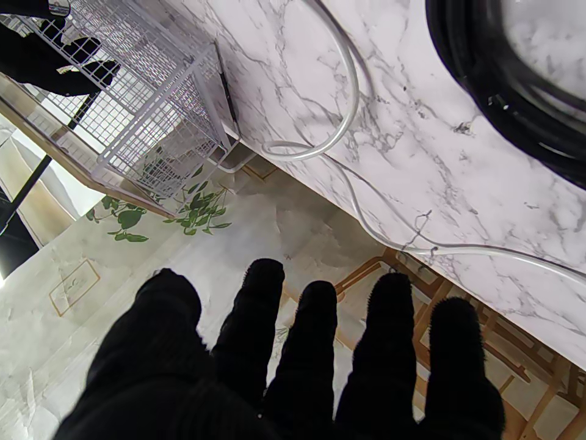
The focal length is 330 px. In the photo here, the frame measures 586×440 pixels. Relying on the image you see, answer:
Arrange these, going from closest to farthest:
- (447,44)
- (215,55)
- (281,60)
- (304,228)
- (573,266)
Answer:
(447,44) < (573,266) < (281,60) < (215,55) < (304,228)

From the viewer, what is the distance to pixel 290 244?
0.755 m

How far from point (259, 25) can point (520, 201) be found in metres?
0.215

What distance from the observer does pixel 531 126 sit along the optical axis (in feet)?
0.456

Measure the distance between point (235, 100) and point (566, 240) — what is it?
37.3 centimetres

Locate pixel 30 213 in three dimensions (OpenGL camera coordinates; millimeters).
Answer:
(-1814, 44, -2249)

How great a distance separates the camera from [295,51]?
246mm

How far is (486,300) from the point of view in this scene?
0.389m

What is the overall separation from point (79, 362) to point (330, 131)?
0.763 metres

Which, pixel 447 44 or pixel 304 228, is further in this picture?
pixel 304 228

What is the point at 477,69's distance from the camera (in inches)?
5.38

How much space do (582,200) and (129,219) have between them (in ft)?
3.070

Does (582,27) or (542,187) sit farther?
(542,187)

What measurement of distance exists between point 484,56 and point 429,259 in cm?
31.6

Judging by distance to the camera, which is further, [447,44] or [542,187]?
[542,187]

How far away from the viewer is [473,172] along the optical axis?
0.215 meters

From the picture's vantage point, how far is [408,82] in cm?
19.1

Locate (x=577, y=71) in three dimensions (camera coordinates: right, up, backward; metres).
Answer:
(0.104, 0.054, -0.125)

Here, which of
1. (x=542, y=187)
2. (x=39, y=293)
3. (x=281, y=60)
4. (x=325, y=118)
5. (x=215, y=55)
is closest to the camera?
(x=542, y=187)

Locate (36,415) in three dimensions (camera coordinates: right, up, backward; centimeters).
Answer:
(-55.2, -41.8, -67.9)

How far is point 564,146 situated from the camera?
136 mm

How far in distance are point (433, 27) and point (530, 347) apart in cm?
66.7

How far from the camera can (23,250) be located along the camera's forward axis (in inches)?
99.13
